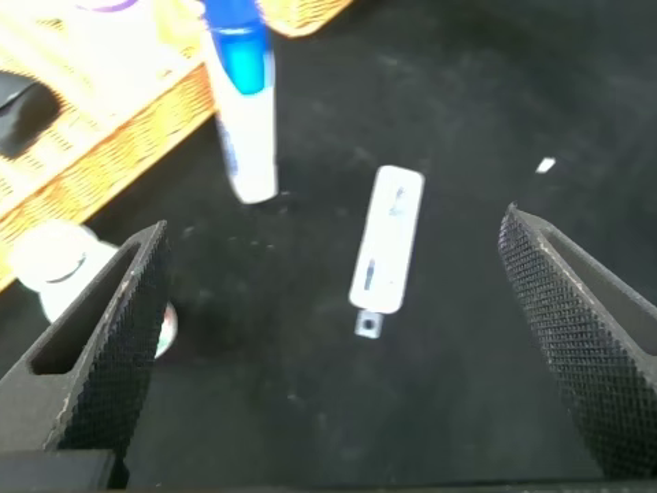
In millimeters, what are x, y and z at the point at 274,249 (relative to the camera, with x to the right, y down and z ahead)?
(-43, 3, 349)

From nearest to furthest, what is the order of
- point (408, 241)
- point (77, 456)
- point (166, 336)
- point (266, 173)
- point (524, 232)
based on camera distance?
point (77, 456), point (524, 232), point (166, 336), point (266, 173), point (408, 241)

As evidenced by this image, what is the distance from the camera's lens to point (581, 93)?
1.487ft

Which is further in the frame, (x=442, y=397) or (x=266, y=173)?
(x=266, y=173)

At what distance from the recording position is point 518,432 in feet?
0.996

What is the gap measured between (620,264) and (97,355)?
405 millimetres

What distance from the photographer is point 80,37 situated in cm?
31.6

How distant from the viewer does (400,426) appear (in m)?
0.298

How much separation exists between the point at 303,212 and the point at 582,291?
285mm

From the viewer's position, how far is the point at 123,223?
34.9 cm

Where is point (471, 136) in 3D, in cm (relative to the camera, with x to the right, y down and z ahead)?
(13.1, -10.2, 41.6)

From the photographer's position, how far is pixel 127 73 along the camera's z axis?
1.121 ft

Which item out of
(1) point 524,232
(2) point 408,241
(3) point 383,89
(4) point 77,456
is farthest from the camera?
(3) point 383,89

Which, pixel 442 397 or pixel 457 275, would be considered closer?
pixel 442 397

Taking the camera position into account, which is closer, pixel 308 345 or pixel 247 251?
pixel 308 345

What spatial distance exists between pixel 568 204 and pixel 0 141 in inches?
18.99

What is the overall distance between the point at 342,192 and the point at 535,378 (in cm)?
20.1

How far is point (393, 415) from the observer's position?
300 millimetres

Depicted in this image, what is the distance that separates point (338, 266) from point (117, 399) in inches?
10.56

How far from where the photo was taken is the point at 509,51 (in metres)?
0.474

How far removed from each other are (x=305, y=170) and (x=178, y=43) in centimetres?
19.3

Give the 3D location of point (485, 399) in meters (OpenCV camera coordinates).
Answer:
(0.107, 0.105, 0.311)

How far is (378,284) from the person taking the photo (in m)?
0.341
